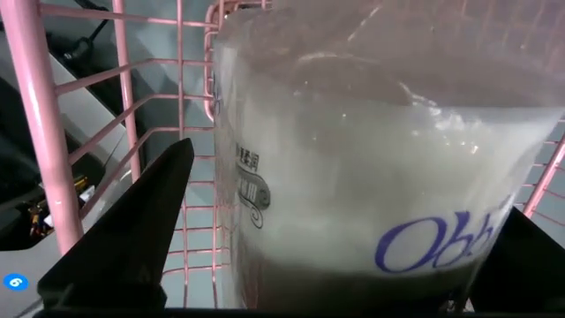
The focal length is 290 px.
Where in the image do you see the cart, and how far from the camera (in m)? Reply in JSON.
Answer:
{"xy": [46, 132], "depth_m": 0.096}

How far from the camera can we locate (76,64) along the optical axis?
21.76 inches

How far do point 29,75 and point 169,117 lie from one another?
26.97 inches

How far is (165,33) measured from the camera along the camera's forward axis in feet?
2.182

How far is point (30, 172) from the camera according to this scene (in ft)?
2.008

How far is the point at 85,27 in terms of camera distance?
58.0 cm

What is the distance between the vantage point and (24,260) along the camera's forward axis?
28.46 inches

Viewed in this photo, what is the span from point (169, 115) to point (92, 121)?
0.194 m

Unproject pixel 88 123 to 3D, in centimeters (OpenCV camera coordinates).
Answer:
(-36.9, -7.5, 56.3)

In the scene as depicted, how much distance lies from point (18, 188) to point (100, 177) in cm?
17.2

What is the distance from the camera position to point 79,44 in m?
0.547

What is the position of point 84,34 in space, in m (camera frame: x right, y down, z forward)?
(-0.386, -0.254, 0.574)

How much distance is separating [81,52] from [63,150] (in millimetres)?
569

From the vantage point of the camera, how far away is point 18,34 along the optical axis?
0.083 m

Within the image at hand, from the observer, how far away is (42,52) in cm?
8.9

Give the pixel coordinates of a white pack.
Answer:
[397, 106]
